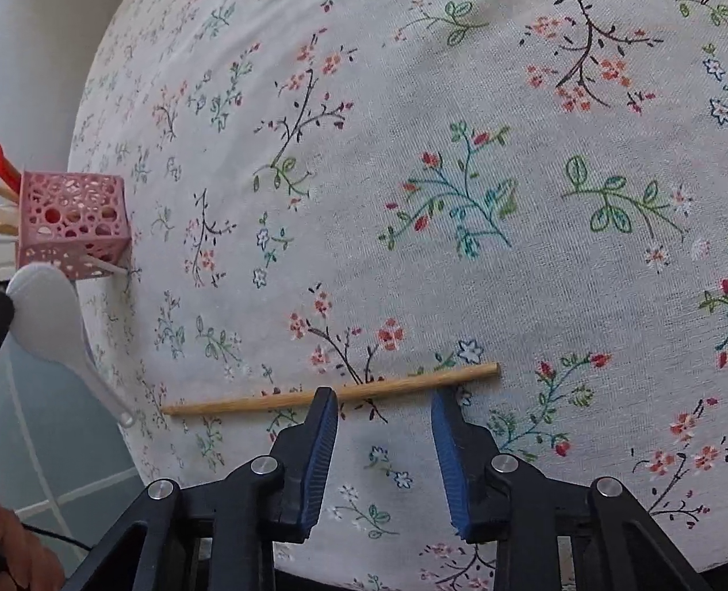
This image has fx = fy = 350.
**Question:** Depth of the spot at (322, 554) from the viewer? (in mm)
**Answer:** 168 mm

**Question:** Give me the direct distance from the chopstick seen at (368, 389) to the spot at (331, 19). (in mm)
**Answer:** 169 mm

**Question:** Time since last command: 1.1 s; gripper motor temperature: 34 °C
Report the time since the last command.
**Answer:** The time since the last command is 1.1 s.

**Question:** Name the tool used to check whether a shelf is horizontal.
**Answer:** A spirit level.

**Question:** how far between the spot at (322, 554) and the spot at (311, 369)
(in mm)
**Answer:** 122 mm

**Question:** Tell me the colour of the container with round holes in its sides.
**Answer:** The container with round holes is pink.

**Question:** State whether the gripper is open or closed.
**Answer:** It is open.

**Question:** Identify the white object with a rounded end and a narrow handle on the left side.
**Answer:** It is a white spoon.

